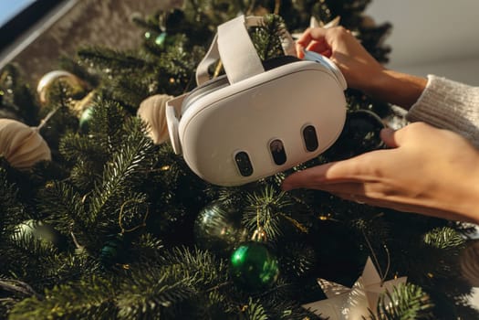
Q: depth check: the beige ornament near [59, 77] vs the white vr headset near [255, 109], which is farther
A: The beige ornament is the more distant one.
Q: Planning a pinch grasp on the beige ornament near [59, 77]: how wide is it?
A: It's about 2.5 inches across.
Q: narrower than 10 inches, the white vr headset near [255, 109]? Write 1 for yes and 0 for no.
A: 1
